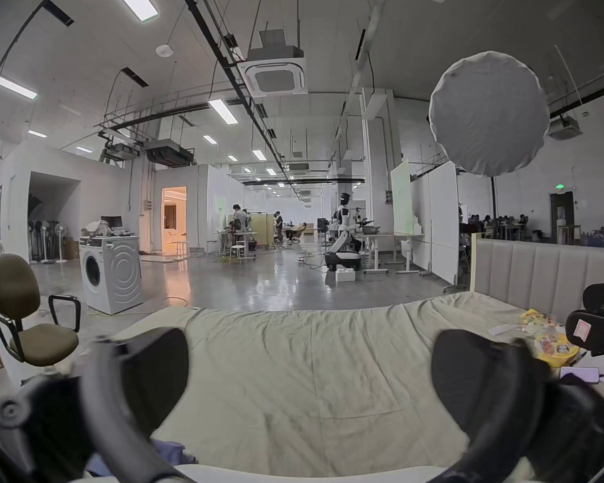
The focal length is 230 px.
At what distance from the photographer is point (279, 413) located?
1.584 ft

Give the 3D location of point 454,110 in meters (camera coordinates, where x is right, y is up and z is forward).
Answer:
(0.900, 0.761, 0.984)

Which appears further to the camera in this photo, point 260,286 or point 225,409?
point 260,286

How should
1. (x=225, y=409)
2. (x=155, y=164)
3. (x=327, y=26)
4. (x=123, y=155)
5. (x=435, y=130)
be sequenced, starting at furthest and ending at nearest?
(x=155, y=164) > (x=123, y=155) > (x=327, y=26) > (x=435, y=130) > (x=225, y=409)

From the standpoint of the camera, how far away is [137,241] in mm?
2277

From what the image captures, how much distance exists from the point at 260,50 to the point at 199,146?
19.049 feet

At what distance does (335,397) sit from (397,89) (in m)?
7.79

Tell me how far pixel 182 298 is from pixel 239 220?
12.985ft

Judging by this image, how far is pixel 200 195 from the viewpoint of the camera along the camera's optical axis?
22.551ft

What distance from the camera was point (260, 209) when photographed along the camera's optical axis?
26.009 ft

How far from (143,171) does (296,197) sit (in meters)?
5.57

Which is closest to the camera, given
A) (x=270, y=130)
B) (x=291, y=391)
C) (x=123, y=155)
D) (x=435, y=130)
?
(x=291, y=391)

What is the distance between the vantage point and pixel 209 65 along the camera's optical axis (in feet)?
14.44

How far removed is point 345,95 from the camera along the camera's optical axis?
6095 millimetres

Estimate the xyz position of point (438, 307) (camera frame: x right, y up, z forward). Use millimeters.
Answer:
(741, -379, 1071)

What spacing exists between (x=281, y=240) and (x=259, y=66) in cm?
590.6

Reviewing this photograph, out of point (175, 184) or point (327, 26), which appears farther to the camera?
point (175, 184)

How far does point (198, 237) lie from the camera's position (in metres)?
6.94

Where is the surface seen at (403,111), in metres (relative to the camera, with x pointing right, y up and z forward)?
(3.455, 4.379, 6.352)

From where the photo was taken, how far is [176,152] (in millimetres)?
6075

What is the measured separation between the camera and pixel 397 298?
2663 mm

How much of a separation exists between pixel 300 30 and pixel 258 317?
18.084ft

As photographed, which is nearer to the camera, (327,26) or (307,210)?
(327,26)
